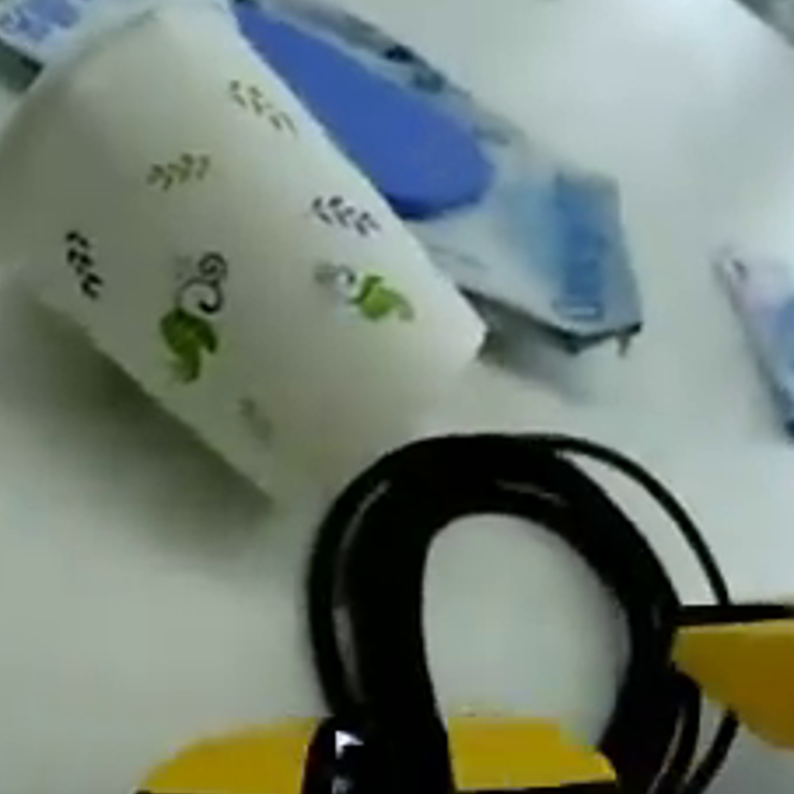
After rotating the frame by 180°, which direction from the paper cup at pixel x=166, y=197, left or right, would you look to find the blue lid at pixel x=407, y=145?
1. right
2. left
2
Is the left half of the image free of the paper cup at pixel x=166, y=197?
1. no
2. yes
1
